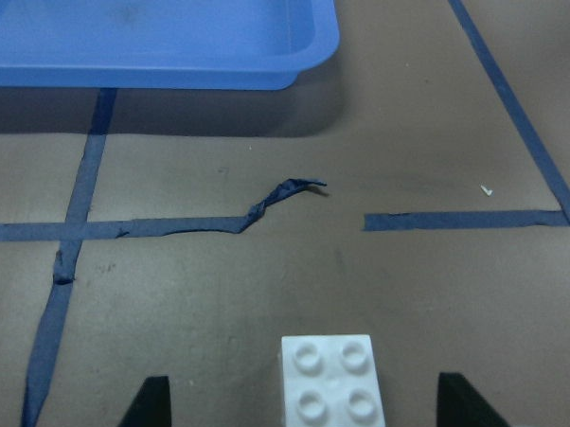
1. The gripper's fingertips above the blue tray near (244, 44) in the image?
No
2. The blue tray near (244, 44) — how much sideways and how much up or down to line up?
Left by 2.8 cm, up by 16.3 cm
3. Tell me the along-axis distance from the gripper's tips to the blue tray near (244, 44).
Approx. 14.9 cm
